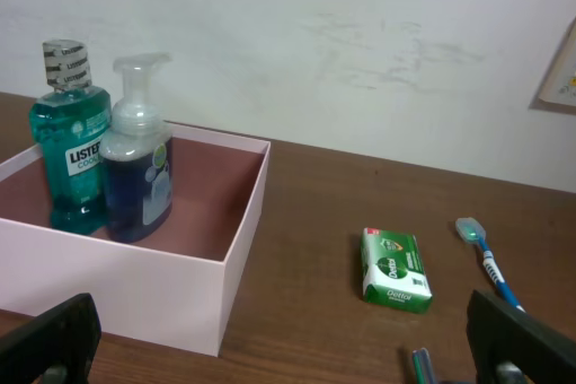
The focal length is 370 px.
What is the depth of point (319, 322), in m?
0.304
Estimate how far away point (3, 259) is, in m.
0.240
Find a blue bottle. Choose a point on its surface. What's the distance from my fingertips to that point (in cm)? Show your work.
Where the fingertips would meet: pixel (273, 314), depth ~ 9.5 cm
Blue bottle: pixel (135, 148), depth ~ 31.2 cm
Forward = object depth - fingertip depth = 31.2 - 9.5 = 21.7 cm
Right of the fingertips ~ -11.8 cm
Down from the fingertips ~ -6.1 cm
Total distance = sqrt(forward**2 + right**2 + down**2) = sqrt(21.7**2 + (-11.8)**2 + (-6.1)**2) = 25.4 cm
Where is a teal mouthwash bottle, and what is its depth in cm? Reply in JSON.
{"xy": [70, 112], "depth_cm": 28.9}
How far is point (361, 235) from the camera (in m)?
0.422
